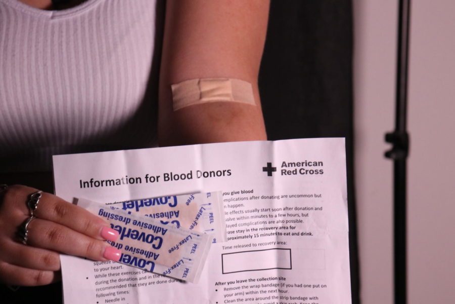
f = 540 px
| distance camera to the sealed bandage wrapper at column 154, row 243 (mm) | 376 |
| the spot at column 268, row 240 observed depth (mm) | 384 |
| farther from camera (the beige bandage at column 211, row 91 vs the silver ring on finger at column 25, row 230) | beige bandage |
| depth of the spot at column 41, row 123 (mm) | 491 |
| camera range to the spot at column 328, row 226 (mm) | 385 |
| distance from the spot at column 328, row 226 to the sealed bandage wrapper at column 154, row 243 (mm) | 124 |
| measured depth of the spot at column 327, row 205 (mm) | 386 |
